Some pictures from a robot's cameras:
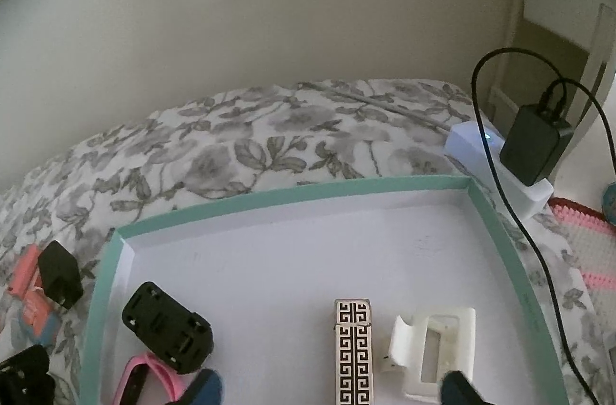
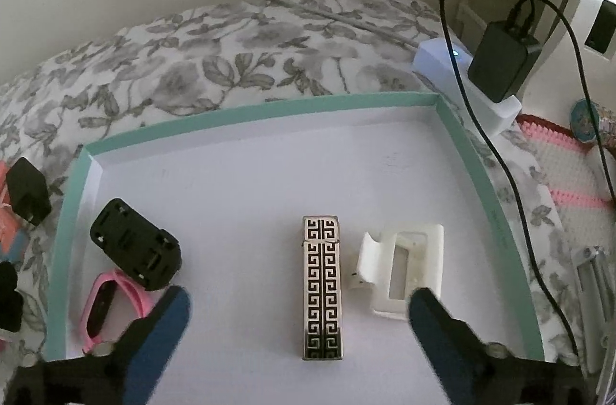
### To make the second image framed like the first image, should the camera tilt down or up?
up

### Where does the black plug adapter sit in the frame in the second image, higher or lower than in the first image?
higher

